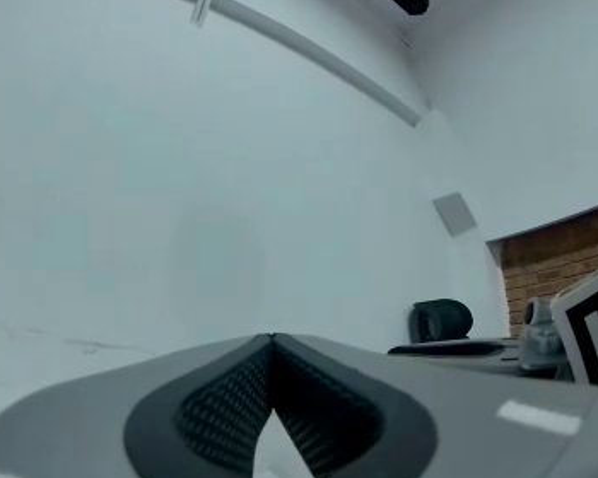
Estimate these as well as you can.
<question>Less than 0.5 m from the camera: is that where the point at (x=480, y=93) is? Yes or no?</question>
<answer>No</answer>
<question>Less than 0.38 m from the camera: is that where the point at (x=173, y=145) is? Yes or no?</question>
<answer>No</answer>
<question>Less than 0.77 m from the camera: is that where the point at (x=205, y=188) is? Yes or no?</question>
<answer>Yes</answer>
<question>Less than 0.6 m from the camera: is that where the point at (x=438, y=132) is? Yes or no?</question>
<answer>No</answer>
